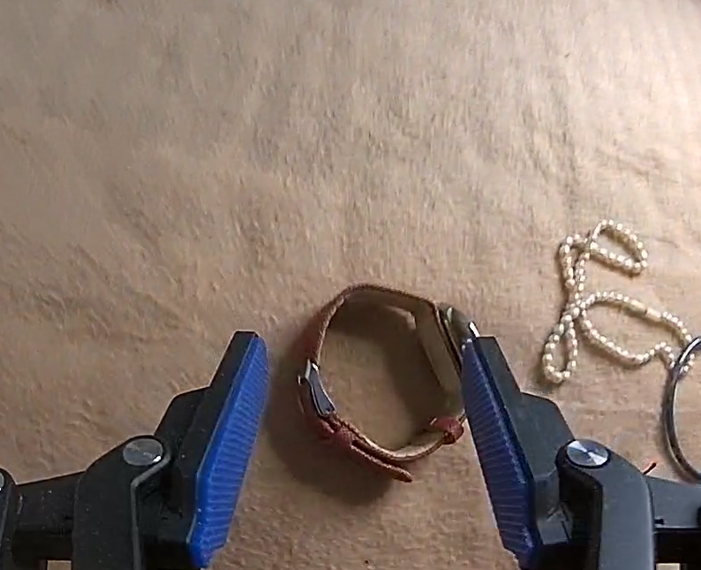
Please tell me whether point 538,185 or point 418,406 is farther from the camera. point 538,185
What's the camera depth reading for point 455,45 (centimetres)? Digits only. 22.3
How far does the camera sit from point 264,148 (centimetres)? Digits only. 18.8
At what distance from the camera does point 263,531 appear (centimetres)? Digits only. 15.8
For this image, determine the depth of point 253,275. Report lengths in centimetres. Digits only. 17.6
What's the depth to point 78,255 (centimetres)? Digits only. 16.2
